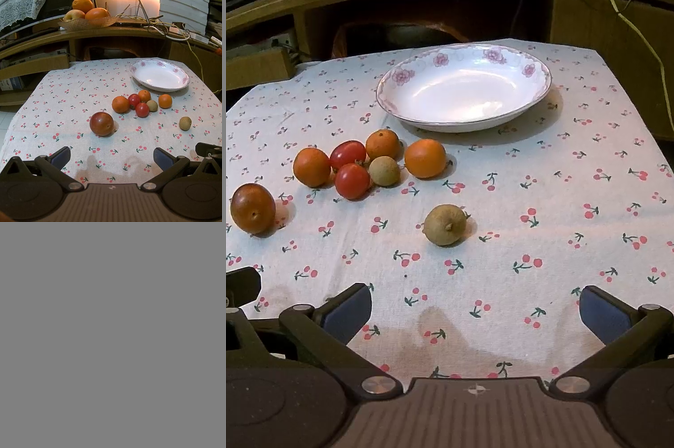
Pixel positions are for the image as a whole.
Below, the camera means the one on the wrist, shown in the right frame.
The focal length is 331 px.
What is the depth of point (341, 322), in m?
0.09
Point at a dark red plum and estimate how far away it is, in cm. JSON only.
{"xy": [253, 209], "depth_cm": 21.5}
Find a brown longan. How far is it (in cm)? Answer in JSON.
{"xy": [385, 170], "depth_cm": 25.7}
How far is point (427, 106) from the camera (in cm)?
33.5
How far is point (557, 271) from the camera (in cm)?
20.4
